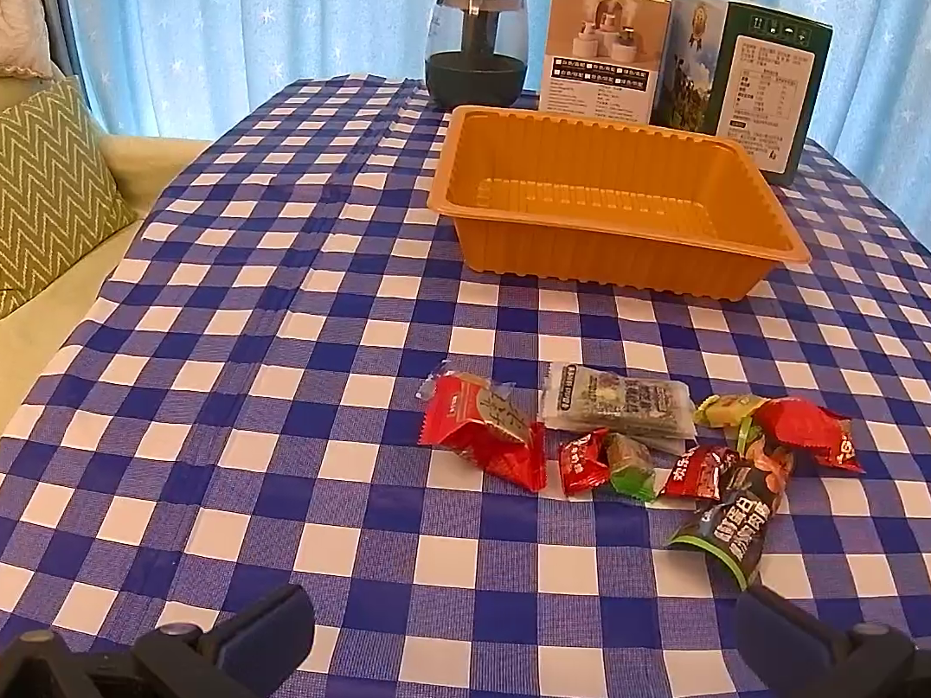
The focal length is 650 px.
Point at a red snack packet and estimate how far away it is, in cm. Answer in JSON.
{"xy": [467, 419], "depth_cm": 31.0}
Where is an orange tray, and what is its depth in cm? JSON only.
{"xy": [540, 193], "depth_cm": 56.2}
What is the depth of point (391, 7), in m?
0.914
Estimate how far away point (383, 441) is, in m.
0.343
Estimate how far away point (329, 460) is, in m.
0.329
